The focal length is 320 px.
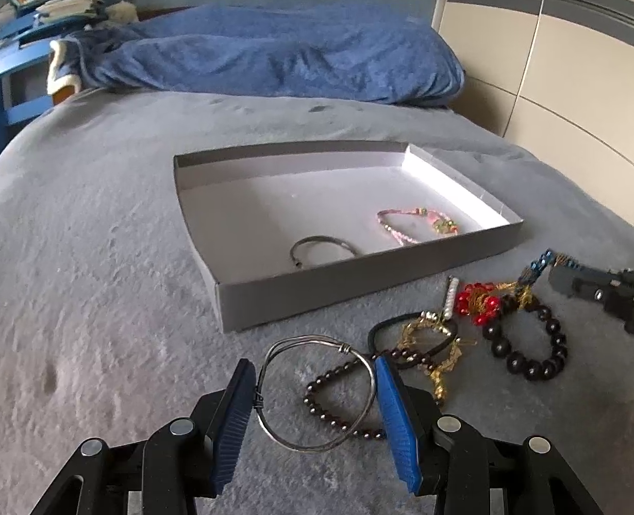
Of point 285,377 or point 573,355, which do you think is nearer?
point 285,377

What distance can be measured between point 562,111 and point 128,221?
161.7cm

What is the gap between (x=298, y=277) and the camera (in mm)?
161

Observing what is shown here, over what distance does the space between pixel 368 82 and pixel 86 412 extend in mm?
1073

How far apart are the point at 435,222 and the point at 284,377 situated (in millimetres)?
213

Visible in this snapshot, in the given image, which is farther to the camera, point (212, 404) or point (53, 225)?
point (53, 225)

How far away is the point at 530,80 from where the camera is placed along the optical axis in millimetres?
1124

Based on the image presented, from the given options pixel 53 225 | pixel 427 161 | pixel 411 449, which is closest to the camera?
pixel 411 449

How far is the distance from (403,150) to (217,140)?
25.7 centimetres

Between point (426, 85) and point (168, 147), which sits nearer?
point (168, 147)

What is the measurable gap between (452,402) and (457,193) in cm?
26.4

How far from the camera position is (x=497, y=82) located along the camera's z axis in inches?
52.23

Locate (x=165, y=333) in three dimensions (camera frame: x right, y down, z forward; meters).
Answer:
(-0.085, 0.041, 0.161)

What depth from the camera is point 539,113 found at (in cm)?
113.0

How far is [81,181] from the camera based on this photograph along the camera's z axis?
0.954 ft

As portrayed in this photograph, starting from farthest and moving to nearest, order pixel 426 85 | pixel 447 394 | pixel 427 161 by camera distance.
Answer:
pixel 426 85 → pixel 427 161 → pixel 447 394

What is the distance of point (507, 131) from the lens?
134.8 centimetres

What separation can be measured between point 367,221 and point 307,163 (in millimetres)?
109

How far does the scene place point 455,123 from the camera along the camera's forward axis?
0.861 meters

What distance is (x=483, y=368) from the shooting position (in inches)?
6.58

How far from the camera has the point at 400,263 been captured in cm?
19.7

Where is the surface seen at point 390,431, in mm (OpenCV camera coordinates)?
(23, 53, 85)

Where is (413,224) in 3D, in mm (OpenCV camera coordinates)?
(90, -32, 290)
